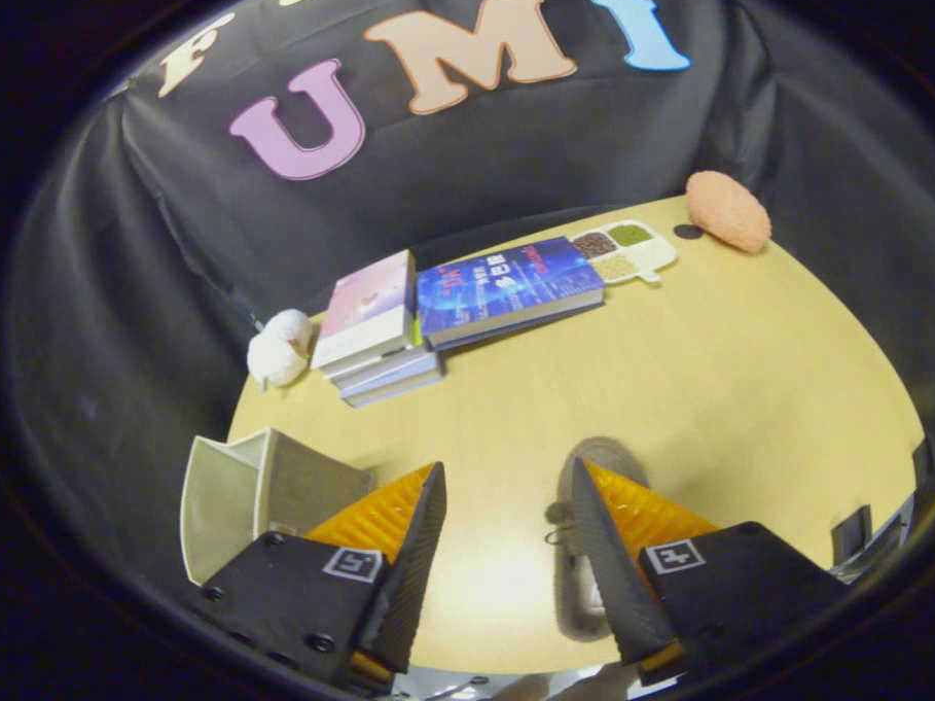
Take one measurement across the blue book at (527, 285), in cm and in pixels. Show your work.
Actual size: about 26.6 cm
Opposite edges: (420, 312), (593, 269)
Size in pixels = sqrt((593 - 420)^2 + (312 - 269)^2) = 178 px
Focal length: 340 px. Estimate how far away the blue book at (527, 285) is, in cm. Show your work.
Depth = focal length * actual size / size in pixels = 340 * 26.6 / 178 = 50.8 cm
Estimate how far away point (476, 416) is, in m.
0.411
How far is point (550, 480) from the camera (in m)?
0.327
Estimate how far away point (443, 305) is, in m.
0.476
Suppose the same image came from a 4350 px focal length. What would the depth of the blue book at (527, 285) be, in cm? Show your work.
Depth = focal length * actual size / size in pixels = 4350 * 26.6 / 178 = 650.1 cm
